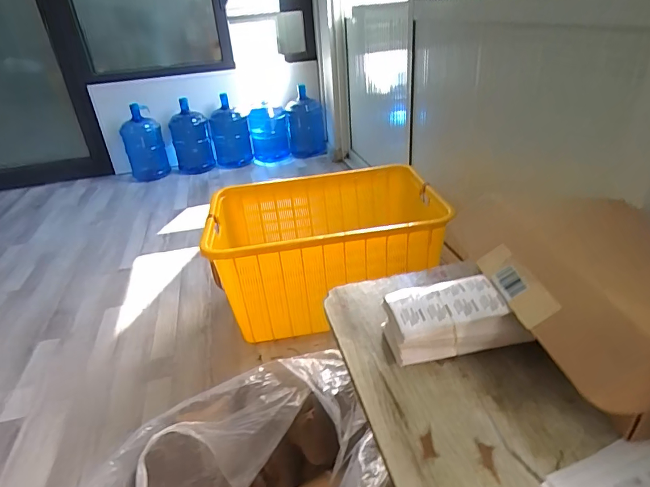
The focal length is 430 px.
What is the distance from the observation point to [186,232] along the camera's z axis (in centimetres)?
231.9

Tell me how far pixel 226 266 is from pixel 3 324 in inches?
42.67

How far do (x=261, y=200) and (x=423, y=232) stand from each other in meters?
0.700

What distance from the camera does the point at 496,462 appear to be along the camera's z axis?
0.439 m

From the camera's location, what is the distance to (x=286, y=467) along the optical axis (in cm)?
77.2

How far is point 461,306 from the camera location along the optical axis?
536 mm

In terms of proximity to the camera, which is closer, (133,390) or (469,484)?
(469,484)

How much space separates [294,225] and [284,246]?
1.843ft

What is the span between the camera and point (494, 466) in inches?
17.17

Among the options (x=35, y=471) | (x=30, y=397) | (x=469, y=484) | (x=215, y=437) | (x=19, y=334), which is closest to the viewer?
(x=469, y=484)

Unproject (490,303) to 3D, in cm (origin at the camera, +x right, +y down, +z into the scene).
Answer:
(21.0, 7.6, 54.0)

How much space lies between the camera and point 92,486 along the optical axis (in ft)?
2.017

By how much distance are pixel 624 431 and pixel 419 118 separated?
5.586ft

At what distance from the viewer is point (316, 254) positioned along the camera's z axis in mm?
1247

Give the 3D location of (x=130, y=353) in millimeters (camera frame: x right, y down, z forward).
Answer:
(-673, 381, 1475)

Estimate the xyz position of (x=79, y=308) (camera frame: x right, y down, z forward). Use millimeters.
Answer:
(-974, 258, 1690)

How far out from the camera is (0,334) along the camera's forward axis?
1.603 metres

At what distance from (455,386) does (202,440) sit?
0.444 meters

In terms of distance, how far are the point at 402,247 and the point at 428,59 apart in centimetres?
101.7

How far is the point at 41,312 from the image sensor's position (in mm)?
1679

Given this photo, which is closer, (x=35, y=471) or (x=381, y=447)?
(x=381, y=447)

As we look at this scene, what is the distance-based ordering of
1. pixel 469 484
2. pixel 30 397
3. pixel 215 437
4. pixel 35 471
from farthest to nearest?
1. pixel 30 397
2. pixel 35 471
3. pixel 215 437
4. pixel 469 484

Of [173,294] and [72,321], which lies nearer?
[72,321]
